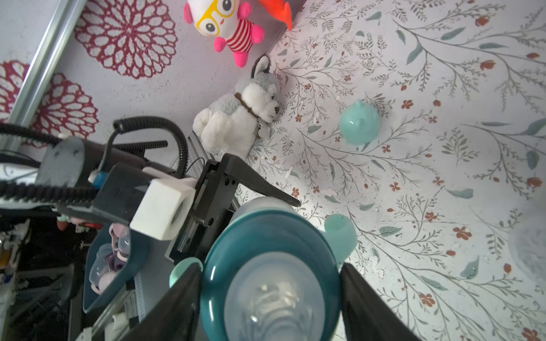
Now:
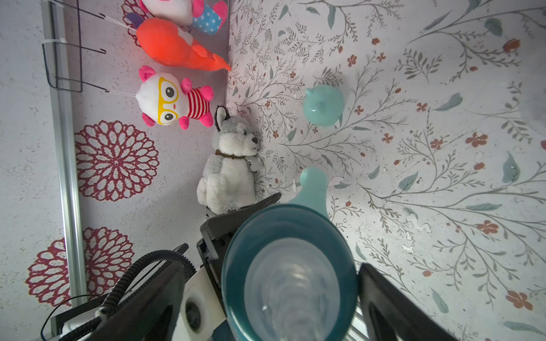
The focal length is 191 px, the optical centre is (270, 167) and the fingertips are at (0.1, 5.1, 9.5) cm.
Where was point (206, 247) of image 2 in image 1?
[215, 170]
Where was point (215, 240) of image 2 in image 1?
[226, 175]
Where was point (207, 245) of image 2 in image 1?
[217, 170]
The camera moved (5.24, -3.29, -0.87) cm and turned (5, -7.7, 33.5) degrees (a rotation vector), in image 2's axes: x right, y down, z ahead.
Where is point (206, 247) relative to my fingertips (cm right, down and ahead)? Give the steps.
In image 1: (215, 170)
Lens distortion: small
With the camera's turn undone = (215, 170) rotated by (-5, 7.7, -33.5) degrees = (255, 208)
Shift in x = 255 - 206 = 49 px
Pixels from centre = 255 - 270 = -15 px
Depth = (focal length * move right - pixels from centre * move ahead) / shift = (191 * 5.24 - (-15) * (-0.87)) / 49 = (1000.84 - 13.05) / 49 = 987.79 / 49 = 20.2 cm
Right of the camera: about -6.7 cm
Down from the camera: about 7.9 cm
From the fingertips = (right, down, depth) - fingertips = (-6.7, 7.9, 20.2) - (0.1, 5.1, 9.5) = (-6.8, 2.8, 10.7) cm
If I closed now, would that point be between the fingertips? no
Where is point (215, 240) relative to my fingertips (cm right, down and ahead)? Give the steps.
In image 1: (226, 175)
Lens distortion: small
With the camera's turn undone = (226, 175) rotated by (-5, 7.7, -33.5) degrees = (267, 206)
Shift in x = 267 - 215 = 52 px
Pixels from centre = 267 - 270 = -3 px
Depth = (focal length * move right - pixels from centre * move ahead) / shift = (191 * 5.24 - (-3) * (-0.87)) / 52 = (1000.84 - 2.61) / 52 = 998.23 / 52 = 19.2 cm
Right of the camera: about -5.5 cm
Down from the camera: about 6.9 cm
From the fingertips = (right, down, depth) - fingertips = (-5.5, 6.9, 19.2) - (0.1, 5.1, 9.5) = (-5.6, 1.8, 9.7) cm
If I closed now, would that point be between the fingertips? no
